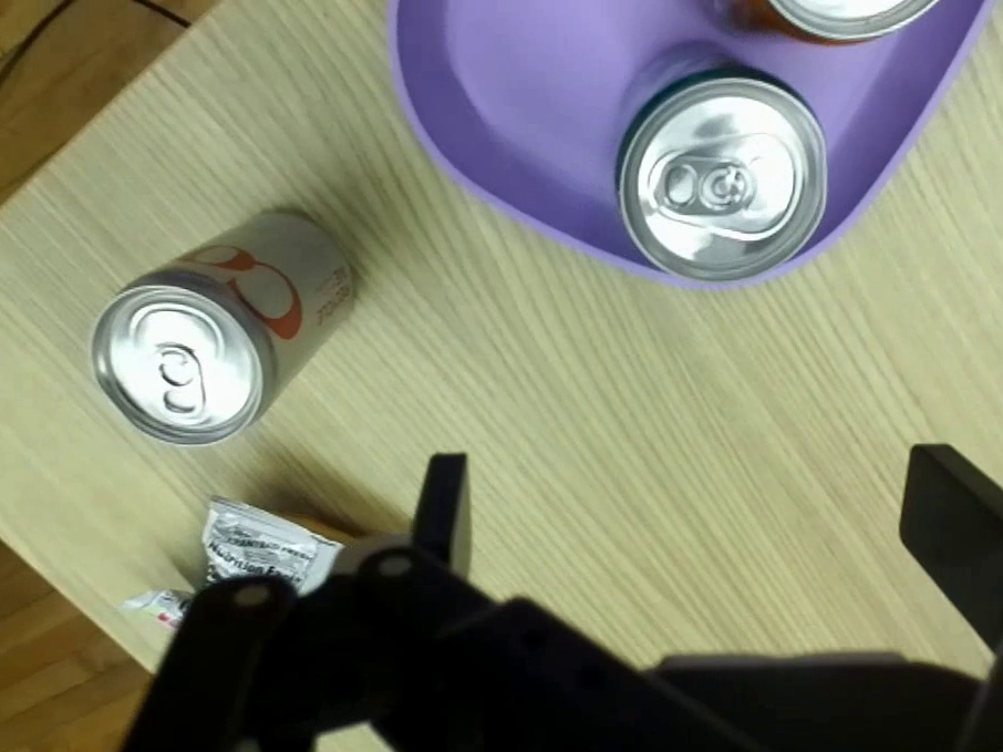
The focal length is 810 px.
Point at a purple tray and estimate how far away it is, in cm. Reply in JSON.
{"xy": [515, 68], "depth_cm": 30.2}
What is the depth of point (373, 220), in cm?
33.1
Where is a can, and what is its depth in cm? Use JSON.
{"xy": [210, 330], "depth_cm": 24.2}
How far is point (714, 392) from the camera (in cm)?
34.9
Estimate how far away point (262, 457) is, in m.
0.381
